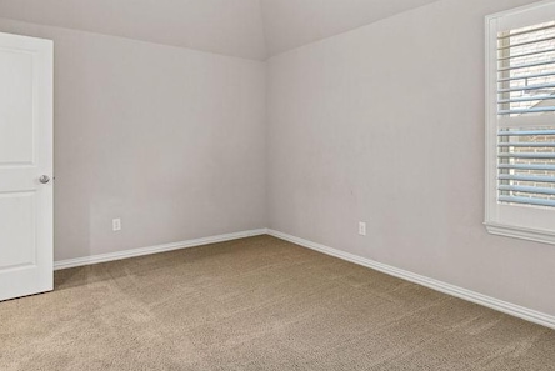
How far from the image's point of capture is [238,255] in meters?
4.31

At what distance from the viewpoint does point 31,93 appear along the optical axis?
3099mm

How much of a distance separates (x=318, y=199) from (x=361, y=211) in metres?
0.64

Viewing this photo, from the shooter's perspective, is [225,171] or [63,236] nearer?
[63,236]

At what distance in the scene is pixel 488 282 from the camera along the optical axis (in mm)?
3046

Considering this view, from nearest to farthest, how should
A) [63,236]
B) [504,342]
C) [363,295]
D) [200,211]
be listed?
[504,342], [363,295], [63,236], [200,211]

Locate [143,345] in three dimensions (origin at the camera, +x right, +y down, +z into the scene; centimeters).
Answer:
(-81, 96, 247)

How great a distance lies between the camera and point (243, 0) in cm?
423

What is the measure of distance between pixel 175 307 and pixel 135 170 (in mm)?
1802

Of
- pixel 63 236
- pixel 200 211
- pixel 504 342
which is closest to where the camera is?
pixel 504 342

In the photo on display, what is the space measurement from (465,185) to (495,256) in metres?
0.56

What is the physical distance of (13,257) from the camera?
3.16 m

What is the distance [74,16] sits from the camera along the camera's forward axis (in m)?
3.61

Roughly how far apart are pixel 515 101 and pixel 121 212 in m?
3.70

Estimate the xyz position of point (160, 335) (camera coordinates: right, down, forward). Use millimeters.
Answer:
(-742, 943, 2590)

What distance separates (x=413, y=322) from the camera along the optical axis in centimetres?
278

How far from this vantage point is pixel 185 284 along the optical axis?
347 centimetres

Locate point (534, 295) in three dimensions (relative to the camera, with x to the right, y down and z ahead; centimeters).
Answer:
(175, 74, 280)

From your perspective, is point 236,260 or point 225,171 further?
point 225,171

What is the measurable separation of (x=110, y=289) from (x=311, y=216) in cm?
224

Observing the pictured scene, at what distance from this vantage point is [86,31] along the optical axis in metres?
3.78

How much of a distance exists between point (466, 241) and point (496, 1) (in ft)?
5.93

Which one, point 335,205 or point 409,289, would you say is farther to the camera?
point 335,205
